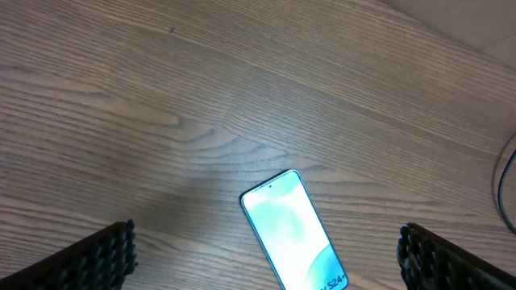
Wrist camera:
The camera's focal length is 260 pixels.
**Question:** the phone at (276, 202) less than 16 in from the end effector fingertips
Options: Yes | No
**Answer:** Yes

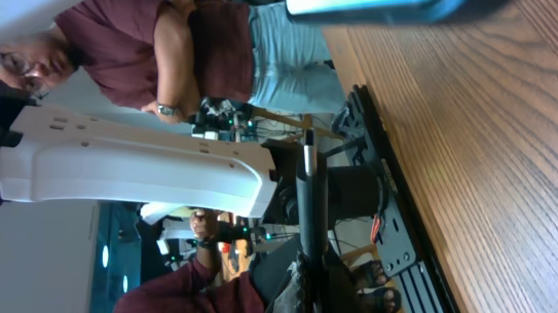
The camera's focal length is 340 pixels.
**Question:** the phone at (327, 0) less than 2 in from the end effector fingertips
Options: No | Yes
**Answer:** No

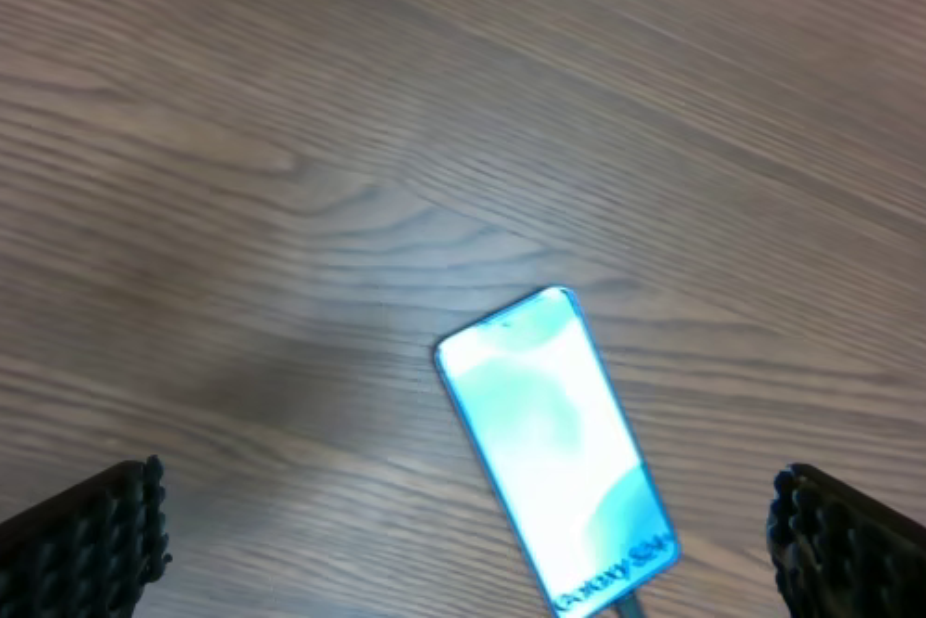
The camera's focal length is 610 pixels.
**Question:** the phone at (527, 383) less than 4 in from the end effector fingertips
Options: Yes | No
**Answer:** No

